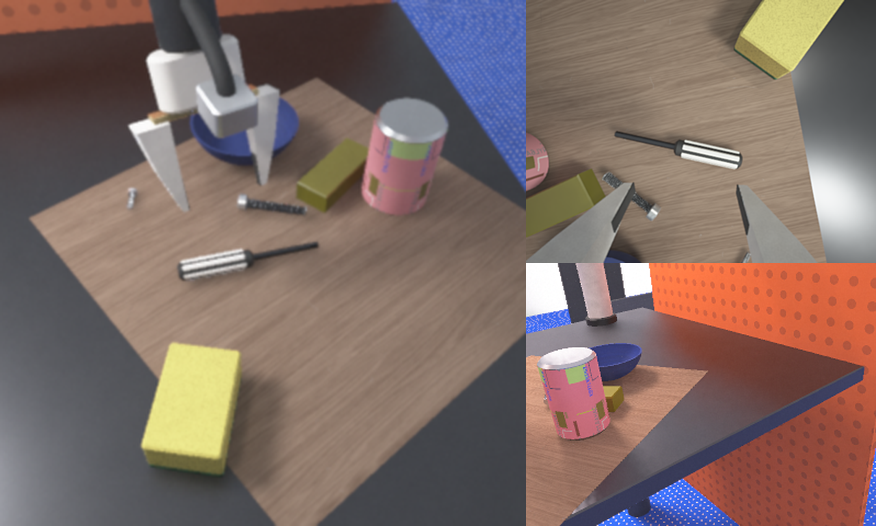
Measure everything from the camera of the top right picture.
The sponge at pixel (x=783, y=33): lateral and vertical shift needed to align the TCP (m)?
0.09 meters right, 0.10 meters up
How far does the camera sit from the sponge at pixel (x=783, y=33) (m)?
~0.17 meters
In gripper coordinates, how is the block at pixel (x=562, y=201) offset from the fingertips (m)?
0.14 meters left, 0.06 meters down, 0.05 meters forward
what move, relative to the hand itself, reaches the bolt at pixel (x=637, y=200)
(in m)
0.06 meters left, 0.07 meters down, 0.06 meters forward
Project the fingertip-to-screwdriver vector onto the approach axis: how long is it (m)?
~0.07 meters
